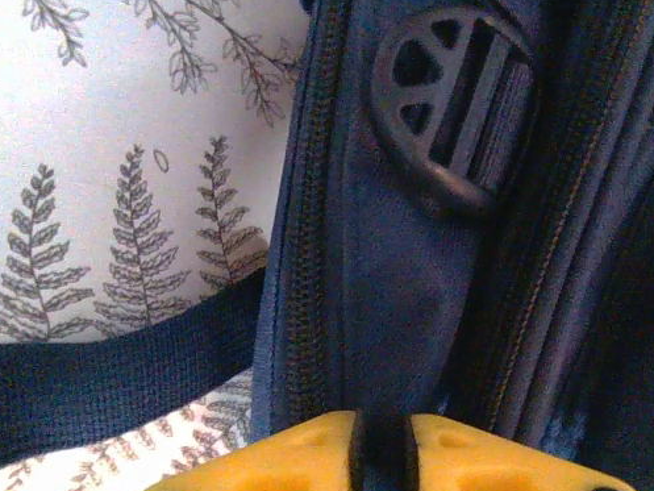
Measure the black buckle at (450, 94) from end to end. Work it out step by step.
Real size ~ 3.2 cm
Edges: (414, 182), (484, 12)
Size in pixels = sqrt((484 - 414)**2 + (182 - 12)**2) = 184 px
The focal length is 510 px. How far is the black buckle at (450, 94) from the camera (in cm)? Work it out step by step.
Depth = focal length * real size / size in pixels = 510 * 3.2 / 184 = 8.9 cm
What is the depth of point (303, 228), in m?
0.09
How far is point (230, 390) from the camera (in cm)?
13.4
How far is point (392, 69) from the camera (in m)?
0.09
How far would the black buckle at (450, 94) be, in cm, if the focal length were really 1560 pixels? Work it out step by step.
Depth = focal length * real size / size in pixels = 1560 * 3.2 / 184 = 27.1 cm
